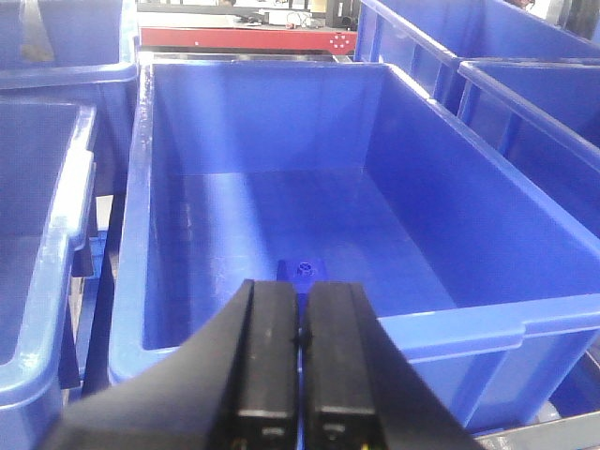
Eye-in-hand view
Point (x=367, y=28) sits 42.6 inches from the camera.
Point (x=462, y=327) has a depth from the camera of 11.1 inches.
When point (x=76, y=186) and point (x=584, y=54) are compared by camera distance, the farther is point (x=584, y=54).
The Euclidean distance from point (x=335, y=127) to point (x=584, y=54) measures 21.6 inches.
